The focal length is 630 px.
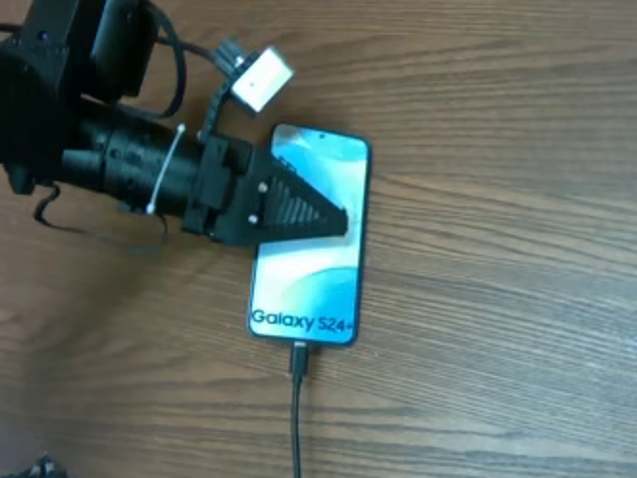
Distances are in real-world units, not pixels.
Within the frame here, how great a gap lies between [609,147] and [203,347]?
33.3 cm

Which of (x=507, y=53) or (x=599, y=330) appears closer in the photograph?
(x=599, y=330)

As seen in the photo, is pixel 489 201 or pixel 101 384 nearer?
pixel 489 201

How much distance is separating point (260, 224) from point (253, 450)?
0.165 meters

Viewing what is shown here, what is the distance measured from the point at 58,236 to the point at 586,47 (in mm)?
465

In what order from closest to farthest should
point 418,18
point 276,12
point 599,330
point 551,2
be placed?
point 599,330
point 551,2
point 418,18
point 276,12

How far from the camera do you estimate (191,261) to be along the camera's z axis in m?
0.519

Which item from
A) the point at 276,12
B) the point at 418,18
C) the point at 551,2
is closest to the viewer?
the point at 551,2

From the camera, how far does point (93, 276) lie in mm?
552

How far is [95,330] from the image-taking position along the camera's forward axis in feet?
1.754

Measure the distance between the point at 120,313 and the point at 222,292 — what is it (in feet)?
0.307

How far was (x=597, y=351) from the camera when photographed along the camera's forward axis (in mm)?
378

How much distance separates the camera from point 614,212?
0.400m

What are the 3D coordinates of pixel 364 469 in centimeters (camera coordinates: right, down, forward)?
(3.2, 15.5, 41.4)

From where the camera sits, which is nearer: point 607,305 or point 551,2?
point 607,305

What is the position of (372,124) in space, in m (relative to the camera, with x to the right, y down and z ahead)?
(0.044, -0.089, 0.493)

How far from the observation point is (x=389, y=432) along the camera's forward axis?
415 millimetres

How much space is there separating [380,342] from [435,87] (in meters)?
0.200

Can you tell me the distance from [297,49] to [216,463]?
13.36 inches

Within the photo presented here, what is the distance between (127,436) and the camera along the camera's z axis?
49.2 cm

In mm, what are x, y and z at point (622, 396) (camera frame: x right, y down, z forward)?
(190, 98, 365)

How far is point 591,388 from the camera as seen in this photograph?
1.225ft

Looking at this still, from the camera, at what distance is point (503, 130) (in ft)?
1.475
